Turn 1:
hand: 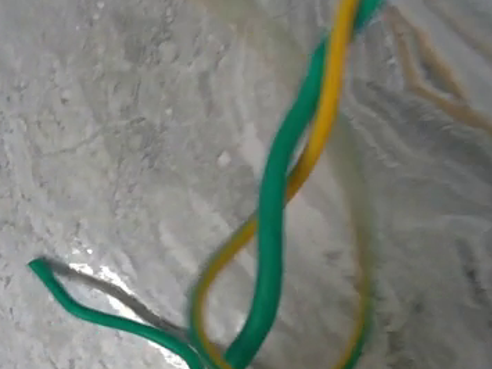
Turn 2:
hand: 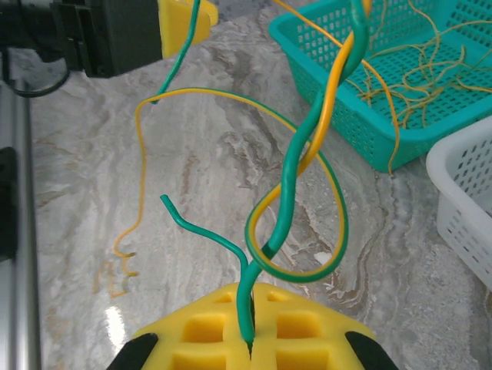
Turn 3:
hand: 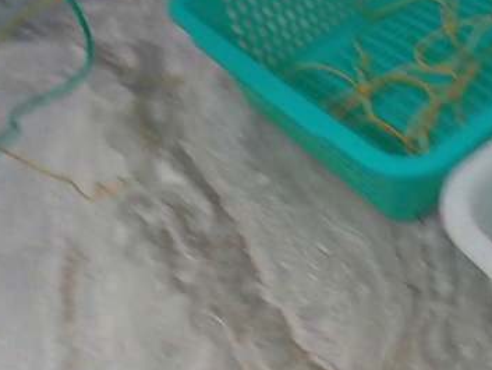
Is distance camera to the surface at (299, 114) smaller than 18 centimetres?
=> no
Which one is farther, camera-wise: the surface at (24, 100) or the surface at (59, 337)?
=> the surface at (24, 100)
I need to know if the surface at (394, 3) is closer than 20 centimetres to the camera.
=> no
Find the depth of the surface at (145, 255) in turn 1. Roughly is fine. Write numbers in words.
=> eleven centimetres
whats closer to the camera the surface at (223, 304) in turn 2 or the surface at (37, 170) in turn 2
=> the surface at (223, 304) in turn 2
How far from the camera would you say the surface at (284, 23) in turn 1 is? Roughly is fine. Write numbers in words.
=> ten centimetres
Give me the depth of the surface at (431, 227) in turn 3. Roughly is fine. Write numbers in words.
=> thirty-seven centimetres
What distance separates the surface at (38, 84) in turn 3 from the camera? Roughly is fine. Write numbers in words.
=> fifty-seven centimetres
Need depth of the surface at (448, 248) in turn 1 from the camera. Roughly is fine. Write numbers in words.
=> nine centimetres
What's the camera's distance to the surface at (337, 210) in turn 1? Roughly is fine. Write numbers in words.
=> ten centimetres
